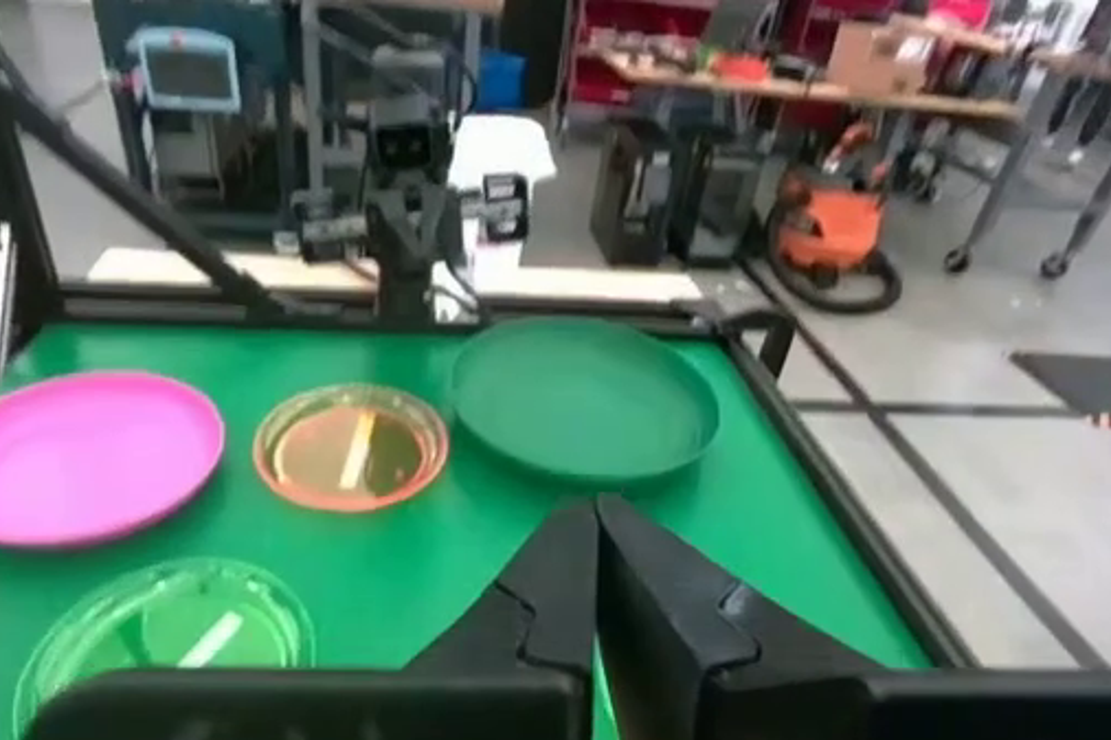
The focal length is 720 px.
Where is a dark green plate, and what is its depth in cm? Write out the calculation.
Location: (582, 398)
Opposite edges: (453, 401), (714, 401)
Size in pixels = 714 - 453 = 261 px
Physical size ≈ 23.9 cm
Depth = focal length * physical size / size in pixels = 720 * 23.9 / 261 = 65.9 cm
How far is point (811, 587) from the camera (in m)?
0.519
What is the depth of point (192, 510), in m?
0.513
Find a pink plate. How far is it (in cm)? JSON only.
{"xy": [73, 462], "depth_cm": 53.1}
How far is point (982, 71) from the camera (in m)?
3.079
